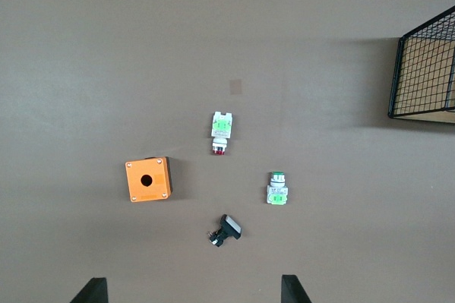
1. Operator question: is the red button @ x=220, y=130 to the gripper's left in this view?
no
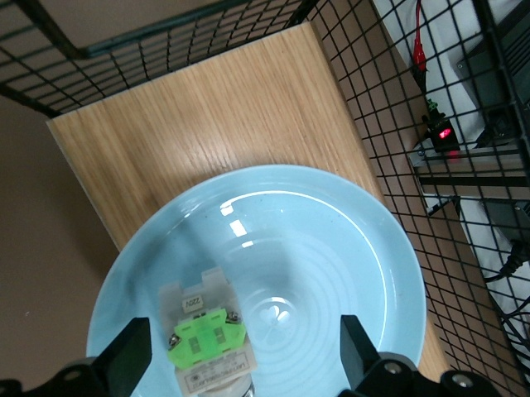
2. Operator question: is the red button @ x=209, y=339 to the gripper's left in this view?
yes
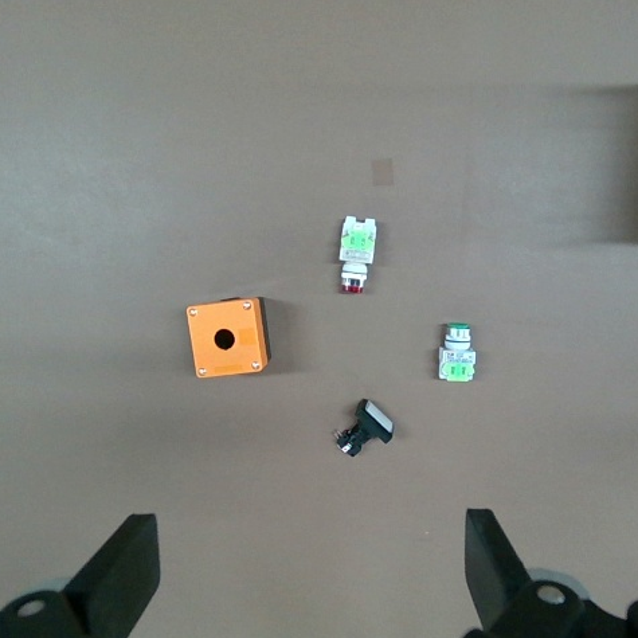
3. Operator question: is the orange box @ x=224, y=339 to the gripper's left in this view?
yes
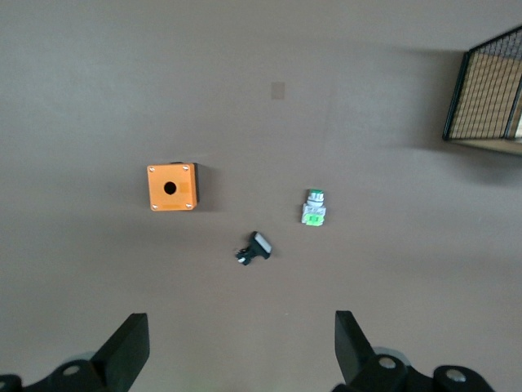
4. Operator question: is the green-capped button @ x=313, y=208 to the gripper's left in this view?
no
